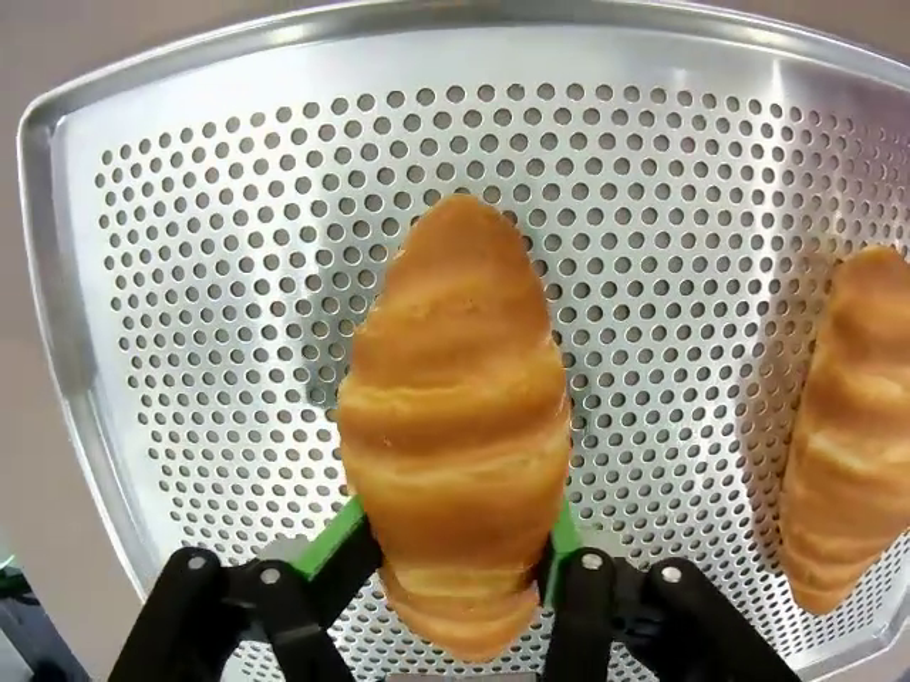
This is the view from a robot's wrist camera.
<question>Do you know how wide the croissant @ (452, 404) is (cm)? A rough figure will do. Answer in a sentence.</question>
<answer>A grasp on the croissant @ (452, 404) requires a jaw opening of about 5 centimetres.</answer>
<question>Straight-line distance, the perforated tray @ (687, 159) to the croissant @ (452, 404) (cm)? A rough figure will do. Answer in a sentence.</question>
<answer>The perforated tray @ (687, 159) and the croissant @ (452, 404) sit about 10 centimetres from each other.</answer>
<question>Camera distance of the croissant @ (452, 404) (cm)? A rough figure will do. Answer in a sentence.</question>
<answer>From the lens, the croissant @ (452, 404) is about 11 centimetres away.</answer>
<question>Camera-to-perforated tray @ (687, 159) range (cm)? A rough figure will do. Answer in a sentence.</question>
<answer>Looking through the camera, the perforated tray @ (687, 159) is about 13 centimetres away.</answer>
